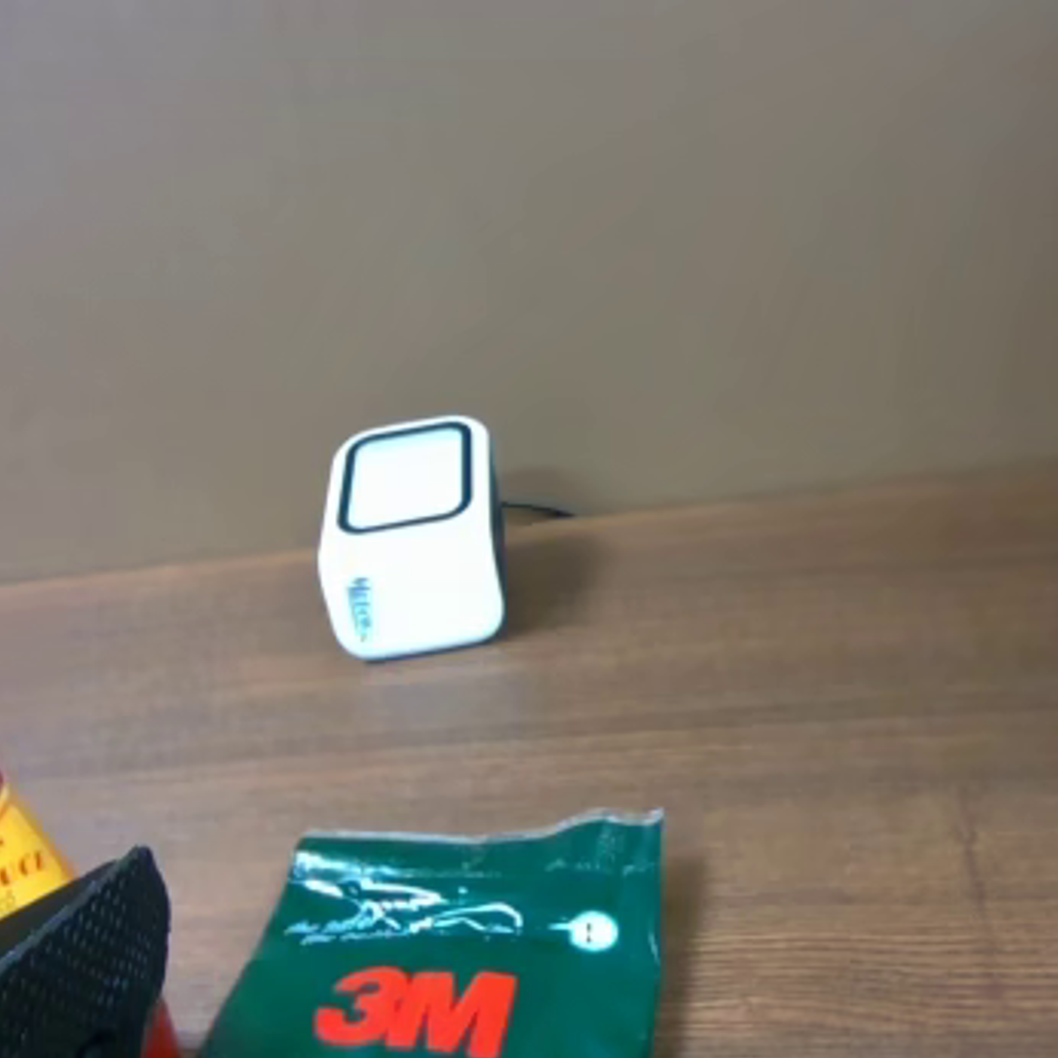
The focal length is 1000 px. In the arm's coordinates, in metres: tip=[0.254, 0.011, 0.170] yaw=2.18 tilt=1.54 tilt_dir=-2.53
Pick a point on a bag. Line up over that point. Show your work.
Bag: at (454, 967)
Spot straight below the gripper: below the picture
Offset right in the picture ≈ -0.085 m
Offset up in the picture ≈ 0.147 m
Picture right, in the arm's axes = (cos(yaw), sin(yaw)) = (cos(2.18), sin(2.18)) = (-0.572, 0.820)
Picture up, in the arm's axes = (-sin(yaw), cos(yaw)) = (-0.820, -0.572)
Move = offset right × picture right + offset up × picture up = -0.085 × (-0.572, 0.820) + 0.147 × (-0.820, -0.572) = (-0.072, -0.154) m
Target = tip + move = (0.254, 0.011) + (-0.072, -0.154) = (0.182, -0.143) m
Length of the move = √((-0.072)² + (-0.154)²) = 0.170 m
Lined up already (within 0.02 m)? 0.170 ≥ 0.02, so no
